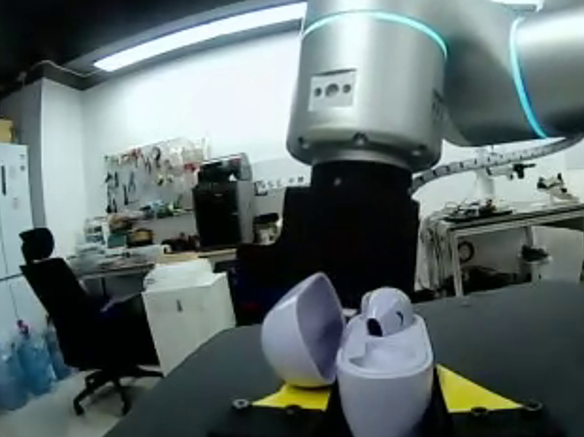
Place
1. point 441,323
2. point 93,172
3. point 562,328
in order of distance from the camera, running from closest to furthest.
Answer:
point 562,328 < point 441,323 < point 93,172

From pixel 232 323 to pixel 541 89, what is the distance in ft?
7.96

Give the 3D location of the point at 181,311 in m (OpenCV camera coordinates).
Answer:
(-0.643, 0.514, 2.164)

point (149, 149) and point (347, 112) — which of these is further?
point (149, 149)

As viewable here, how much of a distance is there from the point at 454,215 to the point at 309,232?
87.13 inches

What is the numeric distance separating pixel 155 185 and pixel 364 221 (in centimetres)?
348.1

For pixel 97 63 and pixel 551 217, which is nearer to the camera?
pixel 551 217

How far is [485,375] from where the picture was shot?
36.4 centimetres

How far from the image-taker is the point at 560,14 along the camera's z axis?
0.636 ft

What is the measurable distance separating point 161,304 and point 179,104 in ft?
6.45

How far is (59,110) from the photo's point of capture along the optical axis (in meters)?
3.36

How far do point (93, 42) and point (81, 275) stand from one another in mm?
2047

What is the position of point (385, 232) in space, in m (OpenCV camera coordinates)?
(0.050, 0.008, 0.210)

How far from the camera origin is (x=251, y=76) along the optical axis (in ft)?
10.71

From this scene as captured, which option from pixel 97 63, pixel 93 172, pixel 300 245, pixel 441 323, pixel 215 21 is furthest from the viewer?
pixel 93 172

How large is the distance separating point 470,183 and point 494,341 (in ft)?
8.69

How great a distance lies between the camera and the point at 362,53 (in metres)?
0.20

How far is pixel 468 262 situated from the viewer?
2767 mm

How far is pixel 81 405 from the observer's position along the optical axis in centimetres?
207.1

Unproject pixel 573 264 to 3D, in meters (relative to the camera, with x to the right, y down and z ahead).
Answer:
(1.934, 0.333, 2.252)

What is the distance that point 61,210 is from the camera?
324.8 centimetres

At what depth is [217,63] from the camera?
3343mm
